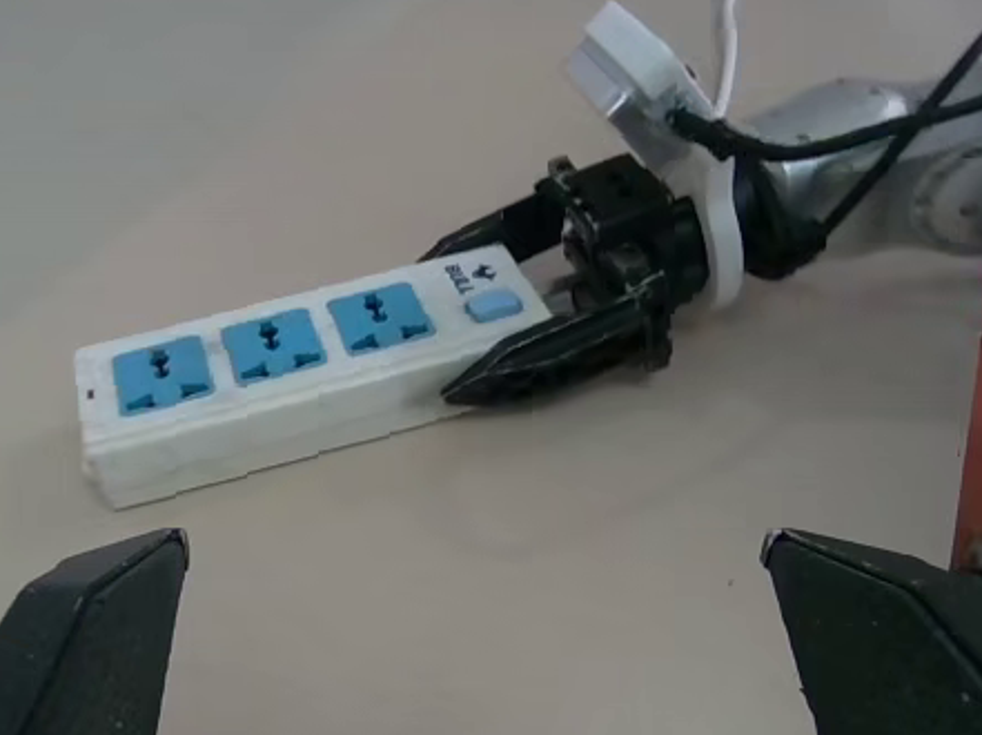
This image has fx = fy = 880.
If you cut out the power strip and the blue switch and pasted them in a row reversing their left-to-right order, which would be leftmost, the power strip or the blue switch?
The blue switch
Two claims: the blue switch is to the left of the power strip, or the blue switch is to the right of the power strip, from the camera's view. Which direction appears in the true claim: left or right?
Right
